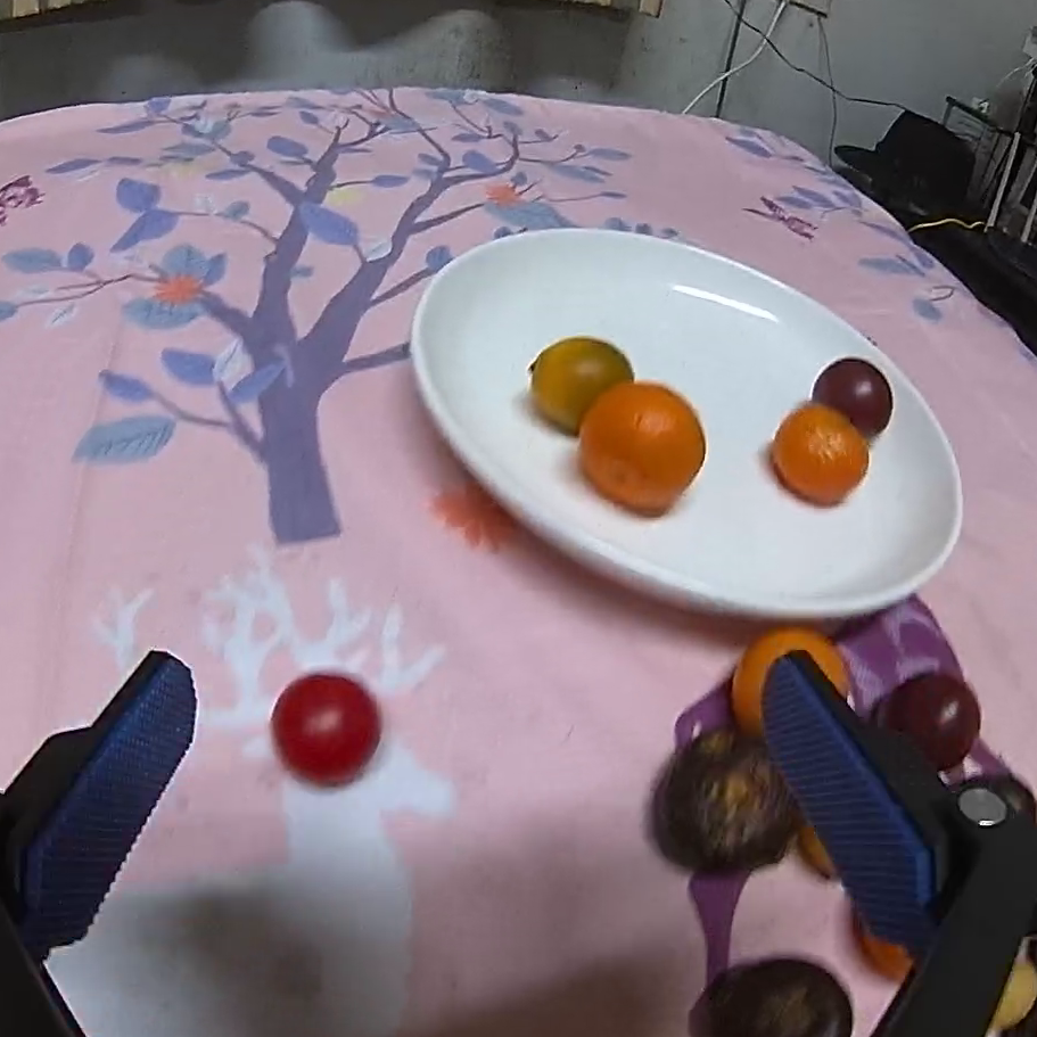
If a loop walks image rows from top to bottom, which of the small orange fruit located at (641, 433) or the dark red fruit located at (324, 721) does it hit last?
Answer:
the dark red fruit
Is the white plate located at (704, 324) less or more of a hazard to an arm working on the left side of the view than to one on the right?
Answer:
less
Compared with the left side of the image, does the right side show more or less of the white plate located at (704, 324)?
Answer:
more
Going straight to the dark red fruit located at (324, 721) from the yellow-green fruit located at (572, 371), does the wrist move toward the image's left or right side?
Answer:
left
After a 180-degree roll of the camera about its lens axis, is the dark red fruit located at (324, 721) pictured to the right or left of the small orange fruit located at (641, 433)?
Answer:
right
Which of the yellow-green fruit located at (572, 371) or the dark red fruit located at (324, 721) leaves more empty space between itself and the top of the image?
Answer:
the dark red fruit
